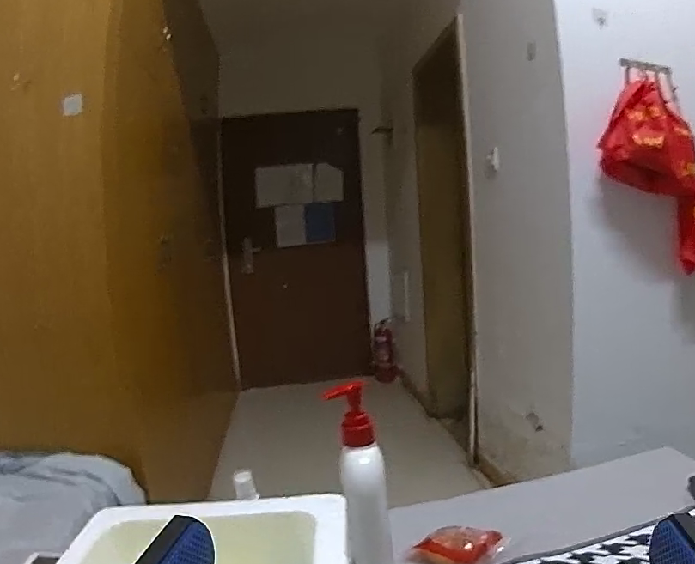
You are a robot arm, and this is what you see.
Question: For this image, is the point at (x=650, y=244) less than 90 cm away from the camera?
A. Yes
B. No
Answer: B. No

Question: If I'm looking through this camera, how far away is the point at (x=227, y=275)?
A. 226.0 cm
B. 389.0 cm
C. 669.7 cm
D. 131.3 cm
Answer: B. 389.0 cm

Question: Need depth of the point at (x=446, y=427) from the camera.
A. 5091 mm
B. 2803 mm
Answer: B. 2803 mm

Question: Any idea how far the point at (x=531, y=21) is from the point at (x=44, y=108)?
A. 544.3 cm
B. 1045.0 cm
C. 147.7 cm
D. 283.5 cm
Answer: C. 147.7 cm

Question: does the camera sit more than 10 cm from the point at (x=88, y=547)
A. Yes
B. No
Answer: A. Yes

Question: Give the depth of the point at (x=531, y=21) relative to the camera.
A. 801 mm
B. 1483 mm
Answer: B. 1483 mm

